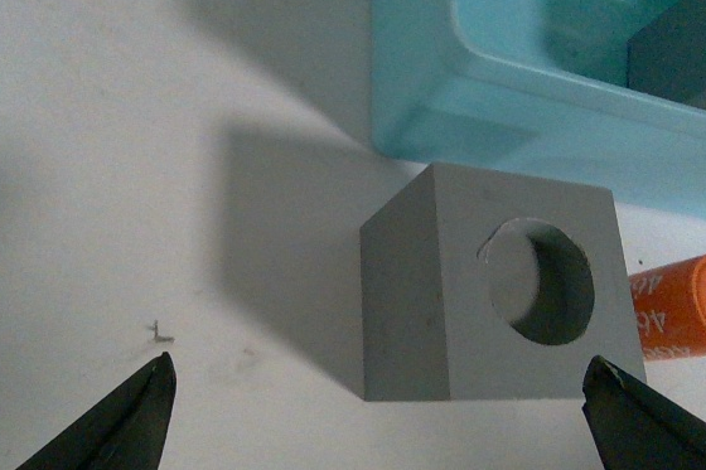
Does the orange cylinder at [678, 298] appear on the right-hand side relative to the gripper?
Yes

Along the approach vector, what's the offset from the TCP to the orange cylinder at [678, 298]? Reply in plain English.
The approach depth from the fingertips to the orange cylinder at [678, 298] is about 0.10 meters.

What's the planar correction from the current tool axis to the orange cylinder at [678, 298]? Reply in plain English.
In the gripper's own frame, pointing the fingers straight at the orange cylinder at [678, 298] calls for a shift of 0.15 meters right and 0.06 meters down.

